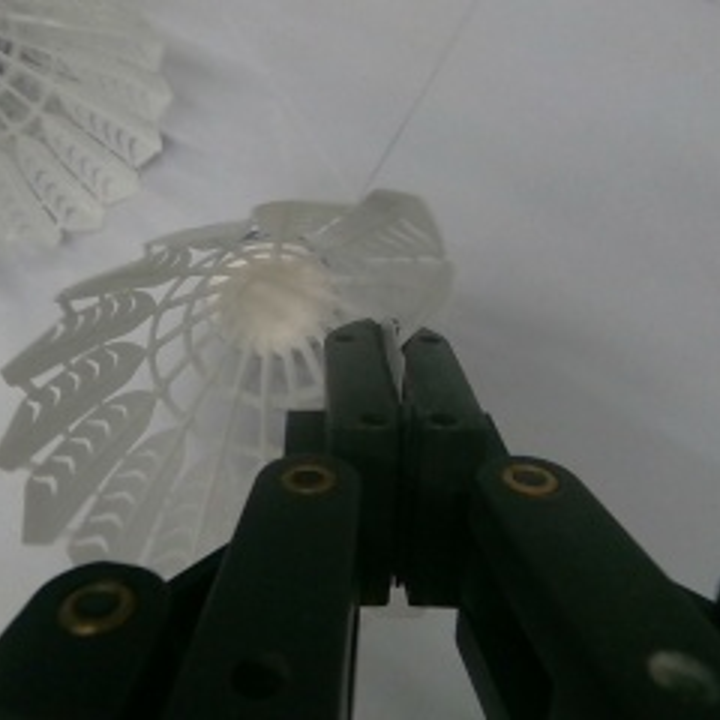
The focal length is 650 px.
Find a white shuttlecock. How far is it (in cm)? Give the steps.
Position in the image: (172, 367)
Edge pixels: (29, 542), (334, 207)
Apparent size = √((334 - 29)² + (542 - 207)²) = 453 px
True size ≈ 9.8 cm
Distance = focal length × true size / apparent size = 650 × 9.8 / 453 = 14.1 cm
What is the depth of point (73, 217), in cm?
16.3
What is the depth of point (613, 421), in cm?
13.4
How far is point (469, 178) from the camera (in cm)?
15.1
